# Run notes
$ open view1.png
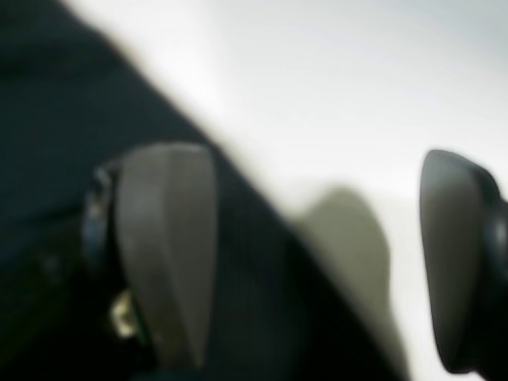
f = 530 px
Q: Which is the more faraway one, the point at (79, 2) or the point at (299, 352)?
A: point at (79, 2)
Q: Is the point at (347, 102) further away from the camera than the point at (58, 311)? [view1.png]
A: yes
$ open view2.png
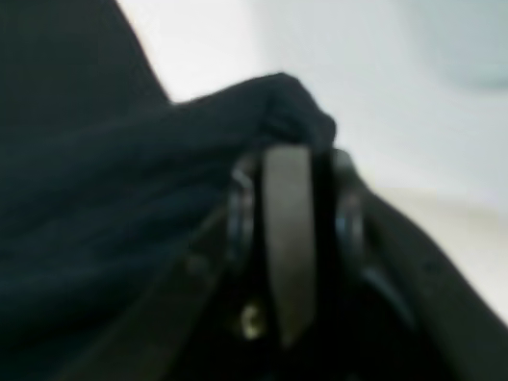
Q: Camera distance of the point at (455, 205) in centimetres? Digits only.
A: 18.8
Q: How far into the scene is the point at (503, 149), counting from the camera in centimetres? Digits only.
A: 20.0
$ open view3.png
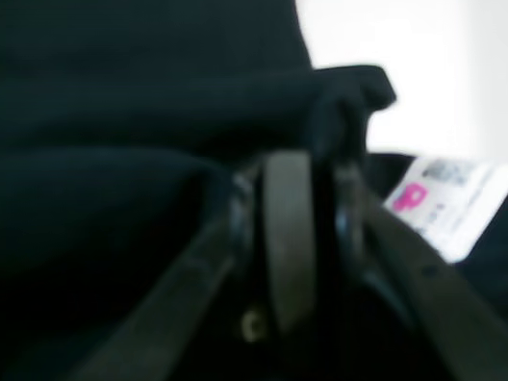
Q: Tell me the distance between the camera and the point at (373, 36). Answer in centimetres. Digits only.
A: 19.7
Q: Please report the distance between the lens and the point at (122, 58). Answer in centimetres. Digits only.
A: 17.7
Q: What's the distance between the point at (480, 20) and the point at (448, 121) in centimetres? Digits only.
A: 4.8
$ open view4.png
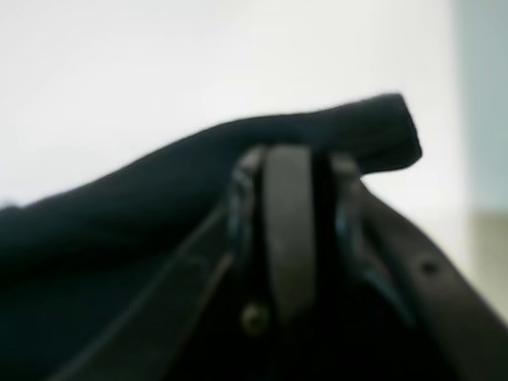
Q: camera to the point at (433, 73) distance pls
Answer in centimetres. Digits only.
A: 27.3
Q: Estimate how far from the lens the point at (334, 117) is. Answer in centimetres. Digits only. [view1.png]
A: 14.8
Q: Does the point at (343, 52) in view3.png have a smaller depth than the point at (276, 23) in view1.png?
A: no
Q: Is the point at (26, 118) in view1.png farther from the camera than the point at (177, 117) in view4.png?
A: no
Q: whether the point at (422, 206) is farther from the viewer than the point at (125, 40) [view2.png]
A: no
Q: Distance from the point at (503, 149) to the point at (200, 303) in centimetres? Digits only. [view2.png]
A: 16.6
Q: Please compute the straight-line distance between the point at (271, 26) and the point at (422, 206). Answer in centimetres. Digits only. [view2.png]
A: 10.4
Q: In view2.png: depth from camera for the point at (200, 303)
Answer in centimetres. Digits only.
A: 7.8
